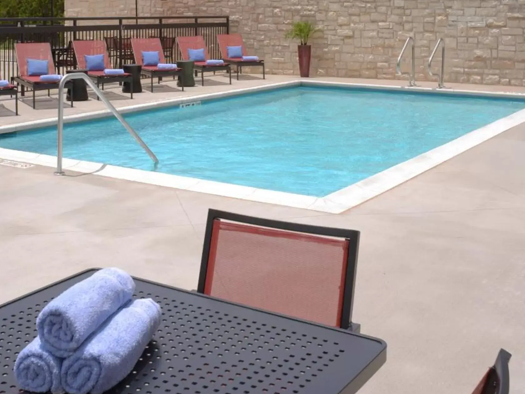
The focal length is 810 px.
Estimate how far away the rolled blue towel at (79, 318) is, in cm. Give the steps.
Edge pixels: (43, 347), (126, 272)
True size ≈ 23.0 cm
Apparent size = √((126 - 43)² + (347 - 272)²) = 112 px
Distance from the camera = focal length × true size / apparent size = 810 × 23.0 / 112 = 166.3 cm
